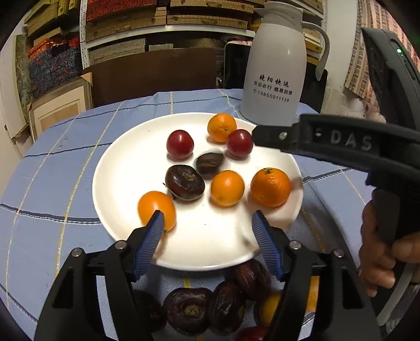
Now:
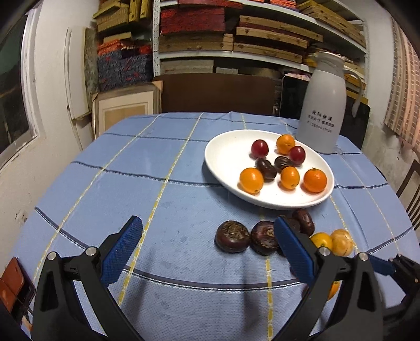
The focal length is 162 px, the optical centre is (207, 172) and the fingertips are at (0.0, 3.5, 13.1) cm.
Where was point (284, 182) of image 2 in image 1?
[217, 197]
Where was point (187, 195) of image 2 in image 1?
[83, 242]
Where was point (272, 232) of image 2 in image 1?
[195, 309]
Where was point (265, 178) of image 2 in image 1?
[183, 200]
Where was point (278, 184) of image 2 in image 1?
[208, 202]
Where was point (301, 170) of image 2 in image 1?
[248, 168]
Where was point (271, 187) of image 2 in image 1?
[196, 212]
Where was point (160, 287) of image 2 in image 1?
out of view
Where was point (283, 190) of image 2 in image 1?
[217, 209]
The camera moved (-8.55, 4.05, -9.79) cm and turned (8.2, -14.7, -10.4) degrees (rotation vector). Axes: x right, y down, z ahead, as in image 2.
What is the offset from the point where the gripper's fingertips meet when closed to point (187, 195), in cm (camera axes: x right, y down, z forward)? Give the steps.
Match in image 1: (83, 242)
Lens distortion: too large to triangulate
Depth by eye ≈ 25.2 cm
Right of the camera = (x - centre x) · depth / focal length = (187 - 207) · 25.2 / 162 = -3.1 cm
Down from the camera = (y - centre y) · depth / focal length = (195 - 172) · 25.2 / 162 = 3.6 cm
Offset = (right, down, depth) - fingertips = (-3.1, 3.6, 25.2) - (0.0, 3.5, 13.1) = (-3.1, 0.1, 12.1) cm
Between the fingers? no
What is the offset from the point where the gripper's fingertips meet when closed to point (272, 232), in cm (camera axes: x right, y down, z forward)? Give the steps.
Match in image 1: (195, 309)
Lens distortion: too large to triangulate
Depth by eye ≈ 17.3 cm
Right of the camera ≈ 7.8 cm
Down from the camera ≈ 7.2 cm
Offset = (right, down, depth) - fingertips = (7.8, 7.2, 17.3) - (0.0, 3.5, 13.1) = (7.8, 3.7, 4.2) cm
Between the fingers? no
